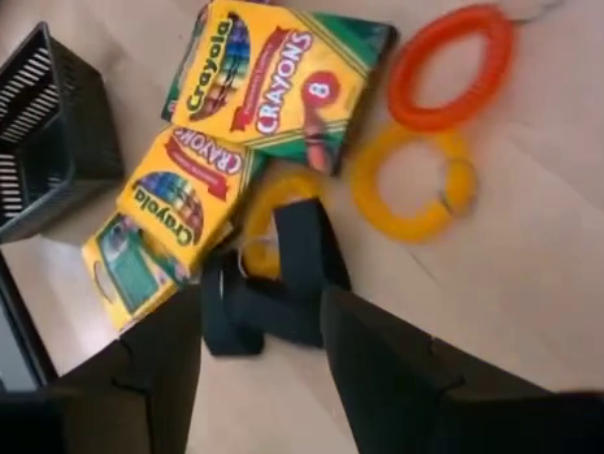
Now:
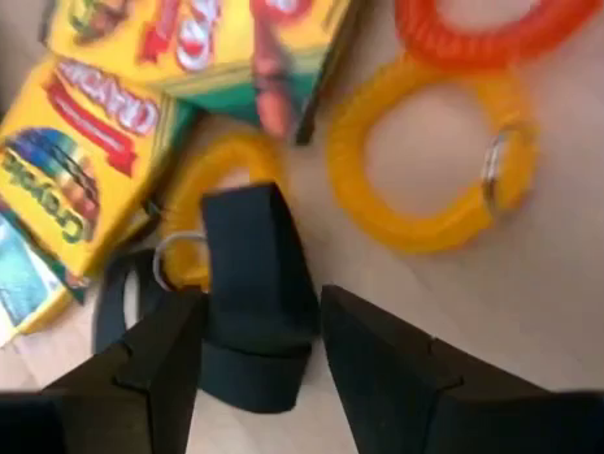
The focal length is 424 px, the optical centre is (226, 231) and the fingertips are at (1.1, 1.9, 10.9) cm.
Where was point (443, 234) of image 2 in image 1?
[424, 229]
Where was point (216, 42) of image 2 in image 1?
[281, 117]
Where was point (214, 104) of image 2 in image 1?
[280, 154]
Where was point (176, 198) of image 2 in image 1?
[253, 214]
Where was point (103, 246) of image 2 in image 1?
[205, 246]
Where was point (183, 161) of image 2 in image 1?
[258, 191]
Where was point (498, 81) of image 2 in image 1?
[446, 137]
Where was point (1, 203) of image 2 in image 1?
[129, 224]
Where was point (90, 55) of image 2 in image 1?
[199, 126]
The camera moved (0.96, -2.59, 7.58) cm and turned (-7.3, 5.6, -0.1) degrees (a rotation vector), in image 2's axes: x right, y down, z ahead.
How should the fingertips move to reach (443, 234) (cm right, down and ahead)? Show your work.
Match in image 1: (424, 229)
Lens distortion: small
With the camera's turn undone = (424, 229) rotated by (7.3, -5.6, 0.1) degrees = (377, 176)
Disparity in x = 377 − 443 = -66 px
Pixels from centre = 377 − 226 = 151 px
Depth = (focal length × move right − pixels from centre × move ahead) / disparity = (424 × 0.96 − 151 × 7.58) / (-66) = (407.04 − 1144.58) / (-66) = -737.54 / (-66) = 11.2 cm
Right of the camera = (x − centre x) × depth / focal length = (443 − 226) × 11.2 / 424 = 5.7 cm
Down from the camera = (y − centre y) × depth / focal length = (234 − 231) × 11.2 / 424 = 0.1 cm
Offset = (right, down, depth) − fingertips = (5.7, 0.1, 11.2) − (1.1, 1.9, 10.9) = (4.6, -1.8, 0.3) cm
If I closed now, would that point be between the fingertips? maybe
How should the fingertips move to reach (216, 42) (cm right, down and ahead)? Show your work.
Match in image 1: (281, 117)
Lens distortion: small
With the camera's turn undone = (281, 117) rotated by (7.3, -5.6, 0.1) degrees = (241, 58)
Disparity in x = 241 − 216 = 25 px
Pixels from centre = 241 − 226 = 15 px
Depth = (focal length × move right − pixels from centre × move ahead) / disparity = (424 × 0.96 − 15 × 7.58) / 25 = (407.04 − 113.7) / 25 = 293.34 / 25 = 11.7 cm
Right of the camera = (x − centre x) × depth / focal length = (216 − 226) × 11.7 / 424 = -0.3 cm
Down from the camera = (y − centre y) × depth / focal length = (42 − 231) × 11.7 / 424 = -5.2 cm
Offset = (right, down, depth) − fingertips = (-0.3, -5.2, 11.7) − (1.1, 1.9, 10.9) = (-1.4, -7.1, 0.8) cm
If I closed now, would that point be between the fingertips? no
